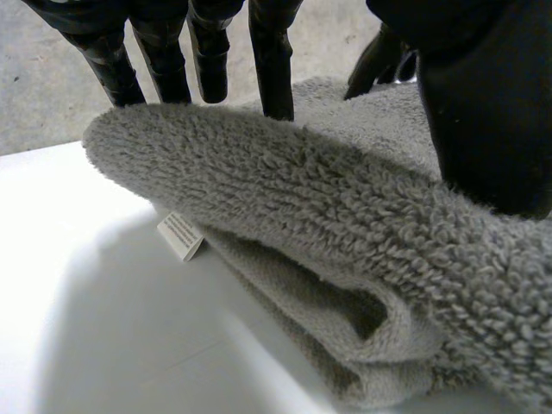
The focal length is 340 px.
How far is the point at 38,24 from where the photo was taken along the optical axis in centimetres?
46.9

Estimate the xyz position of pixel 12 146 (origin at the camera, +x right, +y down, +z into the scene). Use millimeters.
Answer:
(-389, -94, 493)

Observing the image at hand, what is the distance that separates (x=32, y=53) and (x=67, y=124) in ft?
0.335

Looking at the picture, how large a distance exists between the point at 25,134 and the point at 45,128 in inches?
1.10

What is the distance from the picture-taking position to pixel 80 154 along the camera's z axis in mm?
479

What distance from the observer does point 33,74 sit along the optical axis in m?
0.482

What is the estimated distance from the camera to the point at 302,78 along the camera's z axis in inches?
28.00

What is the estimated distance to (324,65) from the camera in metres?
0.733

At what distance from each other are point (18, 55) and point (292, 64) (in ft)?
1.508

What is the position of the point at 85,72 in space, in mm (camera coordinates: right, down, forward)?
(-292, -210, 513)

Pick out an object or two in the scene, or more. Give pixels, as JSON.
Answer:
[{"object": "towel", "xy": [328, 216]}, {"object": "white label", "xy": [182, 235]}]

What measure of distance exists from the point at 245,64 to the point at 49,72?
0.320 metres

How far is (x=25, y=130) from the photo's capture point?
0.496 meters

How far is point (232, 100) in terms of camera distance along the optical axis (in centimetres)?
64.9

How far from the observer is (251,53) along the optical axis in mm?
640
